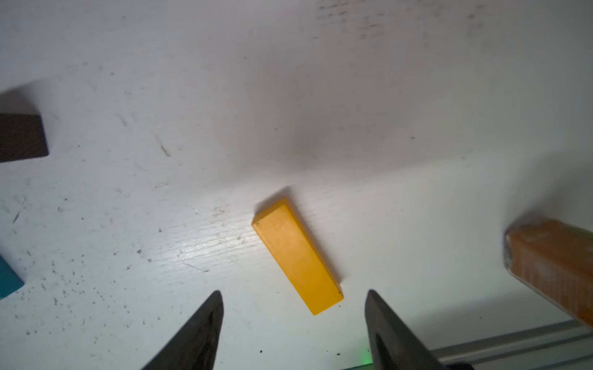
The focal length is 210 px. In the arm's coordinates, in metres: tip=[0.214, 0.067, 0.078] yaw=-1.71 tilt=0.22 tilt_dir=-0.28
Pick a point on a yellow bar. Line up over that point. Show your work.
Yellow bar: at (279, 228)
Going straight down, the gripper lands at: (294, 236)
Offset right in the picture ≈ -0.011 m
Offset up in the picture ≈ 0.007 m
Picture right, in the arm's axes = (cos(yaw), sin(yaw)) = (cos(-1.71), sin(-1.71)) = (-0.139, -0.990)
Picture up, in the arm's axes = (-sin(yaw), cos(yaw)) = (0.990, -0.139)
Move = offset right * picture right + offset up * picture up = -0.011 * (-0.139, -0.990) + 0.007 * (0.990, -0.139) = (0.008, 0.010) m
New position = tip + move = (0.214, 0.067) + (0.008, 0.010) = (0.222, 0.077) m
Length of the move = sqrt(0.008^2 + 0.010^2) = 0.013 m
Already lined up (within 0.02 m)? 0.013 < 0.02, so yes
